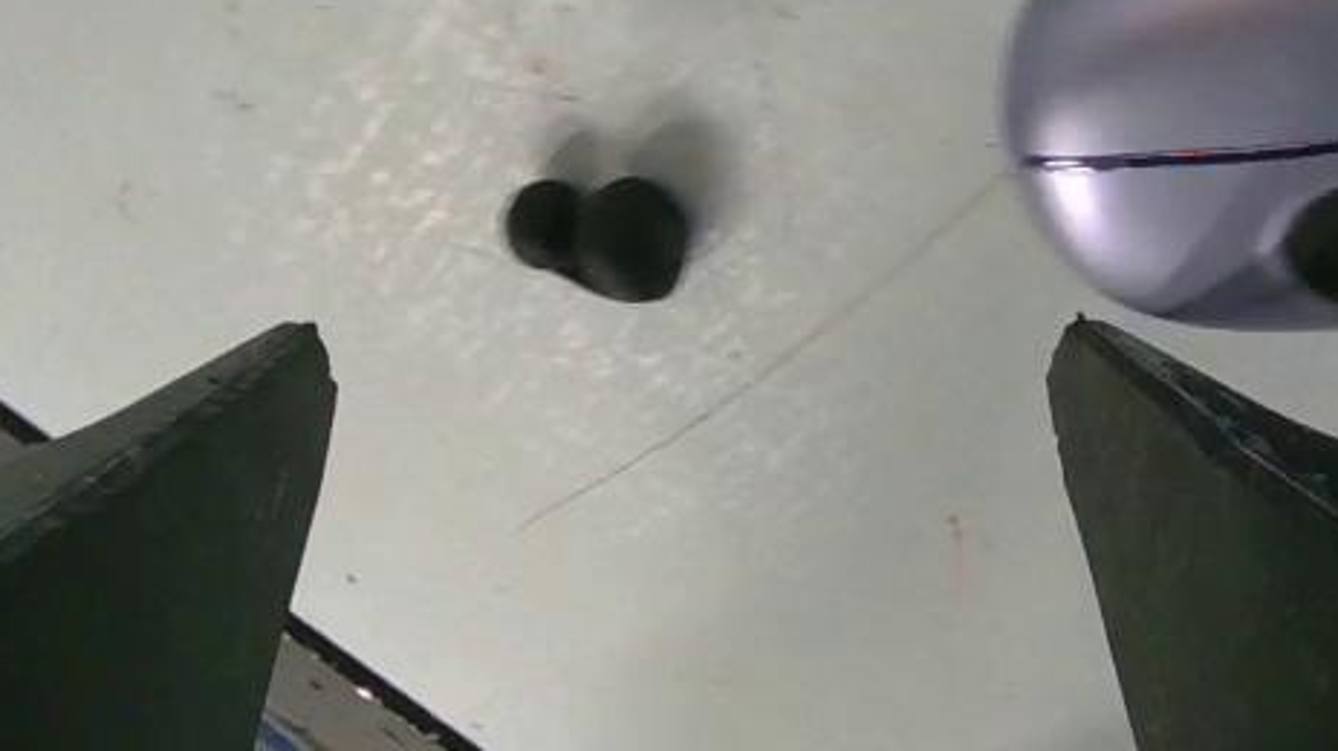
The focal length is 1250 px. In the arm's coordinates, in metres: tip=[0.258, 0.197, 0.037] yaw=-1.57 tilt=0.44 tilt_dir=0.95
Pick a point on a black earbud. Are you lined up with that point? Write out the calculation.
Black earbud: at (611, 238)
Spot straight below the gripper: (762, 217)
Offset right in the image ≈ -0.018 m
Offset up in the image ≈ 0.000 m
Image right, in the arm's axes = (cos(yaw), sin(yaw)) = (cos(-1.57), sin(-1.57)) = (0.001, -1.000)
Image up, in the arm's axes = (-sin(yaw), cos(yaw)) = (1.000, 0.001)
Move = offset right × image right + offset up × image up = -0.018 × (0.001, -1.000) + 0.000 × (1.000, 0.001) = (0.000, 0.018) m
Goal = tip + move = (0.258, 0.197) + (0.000, 0.018) = (0.258, 0.215) m
Distance to move = √(0.000² + 0.018²) = 0.018 m
Lined up (within 0.02 m)? 0.018 < 0.02, so yes
